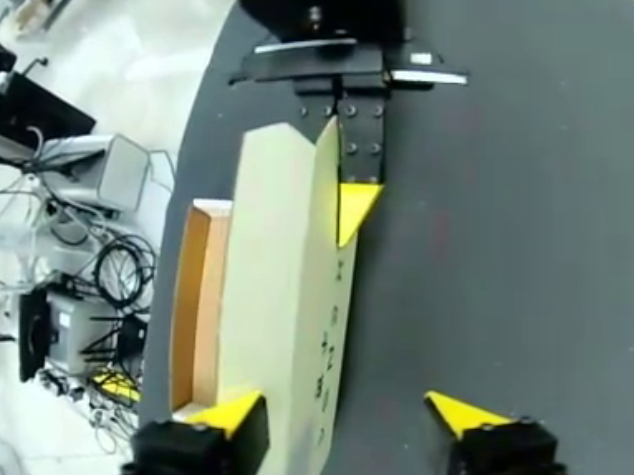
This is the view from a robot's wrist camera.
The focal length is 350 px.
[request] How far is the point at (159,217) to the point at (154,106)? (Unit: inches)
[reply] Around 21.5 inches.
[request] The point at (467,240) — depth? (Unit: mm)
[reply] It's 291 millimeters away.
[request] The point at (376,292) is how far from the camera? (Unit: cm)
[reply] I'd estimate 29.8 centimeters.
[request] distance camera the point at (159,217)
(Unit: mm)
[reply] About 1088 millimeters.
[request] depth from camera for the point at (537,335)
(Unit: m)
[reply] I'd estimate 0.266 meters.
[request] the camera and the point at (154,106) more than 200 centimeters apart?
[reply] No.
